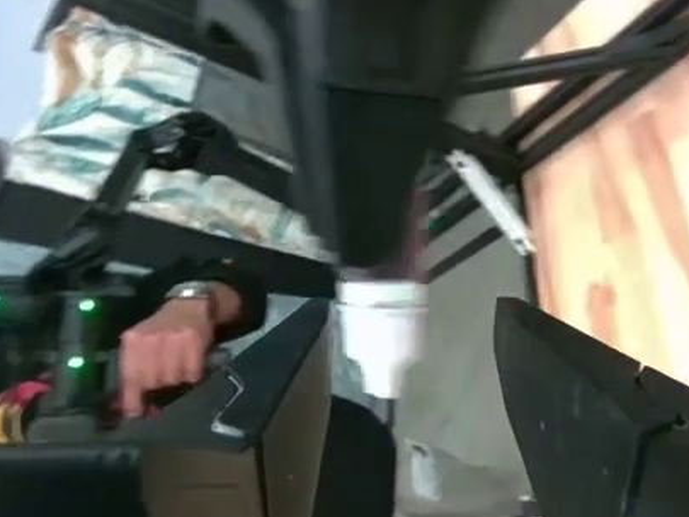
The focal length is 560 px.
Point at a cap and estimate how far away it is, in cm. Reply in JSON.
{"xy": [378, 330], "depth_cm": 11.2}
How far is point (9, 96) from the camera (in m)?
2.99
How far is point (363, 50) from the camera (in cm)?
10.1
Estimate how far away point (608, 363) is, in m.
0.08
